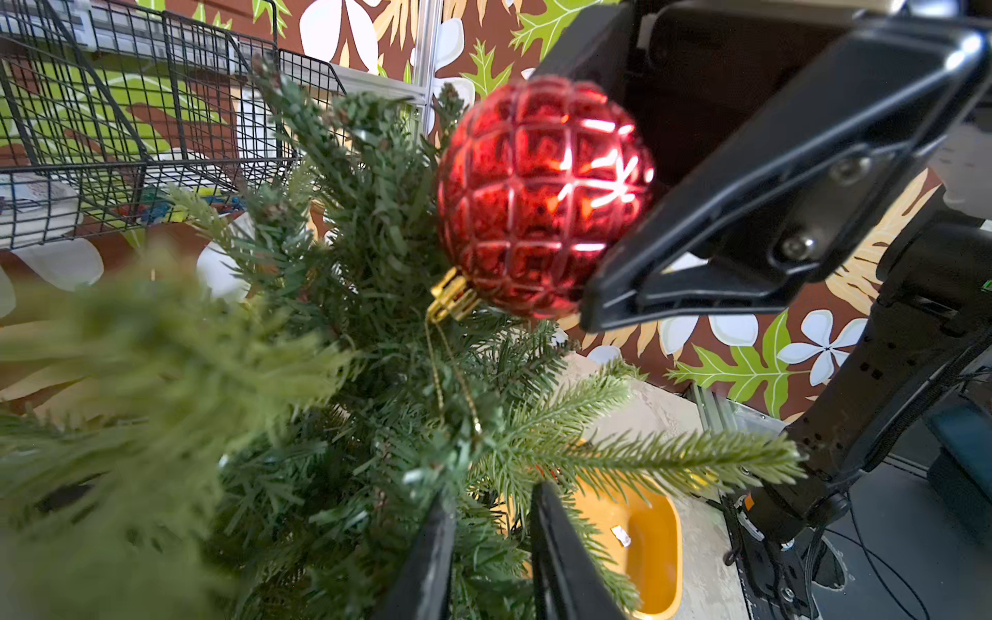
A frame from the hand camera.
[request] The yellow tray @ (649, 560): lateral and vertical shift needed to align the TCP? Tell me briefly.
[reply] 0.176 metres right and 0.330 metres down, then it's aligned.
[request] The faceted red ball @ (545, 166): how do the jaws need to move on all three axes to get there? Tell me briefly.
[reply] Estimate: 0.010 metres right, 0.080 metres up and 0.009 metres forward.
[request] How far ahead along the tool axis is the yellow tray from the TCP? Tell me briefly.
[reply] About 0.166 metres, forward only.
